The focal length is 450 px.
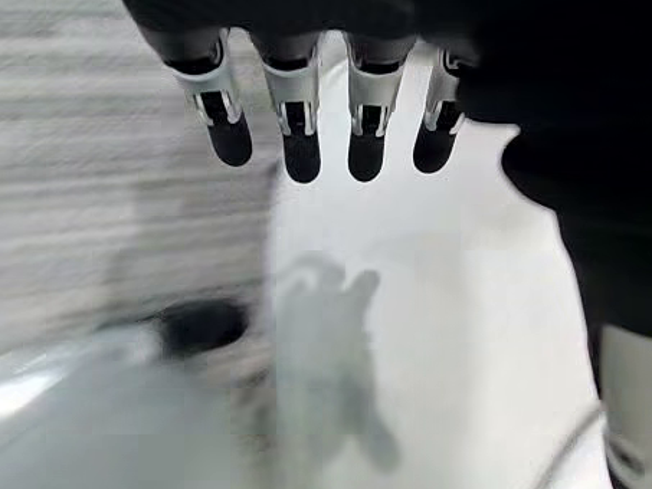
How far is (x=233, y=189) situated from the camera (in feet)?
1.924

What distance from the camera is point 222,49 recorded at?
0.123 meters

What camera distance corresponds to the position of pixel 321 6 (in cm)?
6.7

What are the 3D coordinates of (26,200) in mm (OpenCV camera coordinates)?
(-365, -53, 558)

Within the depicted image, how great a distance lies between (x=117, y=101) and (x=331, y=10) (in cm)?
58.9

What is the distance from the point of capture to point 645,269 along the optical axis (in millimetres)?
57

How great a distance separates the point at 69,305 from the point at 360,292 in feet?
1.316

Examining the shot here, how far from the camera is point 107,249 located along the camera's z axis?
1.900 ft

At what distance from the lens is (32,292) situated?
0.563 meters

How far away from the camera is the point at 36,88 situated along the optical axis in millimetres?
554

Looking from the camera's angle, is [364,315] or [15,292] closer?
[364,315]

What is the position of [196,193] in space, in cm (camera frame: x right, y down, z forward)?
(-16.8, -6.6, 58.9)

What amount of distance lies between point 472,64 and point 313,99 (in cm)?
10.2

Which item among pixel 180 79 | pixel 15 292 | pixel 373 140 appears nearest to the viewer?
pixel 180 79

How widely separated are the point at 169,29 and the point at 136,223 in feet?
1.804

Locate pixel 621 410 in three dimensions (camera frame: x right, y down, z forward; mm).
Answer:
(47, 26, 71)

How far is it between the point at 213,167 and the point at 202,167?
0.015 m

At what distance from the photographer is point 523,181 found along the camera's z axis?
0.217ft

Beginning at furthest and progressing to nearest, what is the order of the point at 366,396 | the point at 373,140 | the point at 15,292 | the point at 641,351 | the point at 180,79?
the point at 15,292 → the point at 366,396 → the point at 373,140 → the point at 180,79 → the point at 641,351

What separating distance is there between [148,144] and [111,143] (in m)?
0.045

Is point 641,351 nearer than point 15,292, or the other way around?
point 641,351

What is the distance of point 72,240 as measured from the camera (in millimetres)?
571
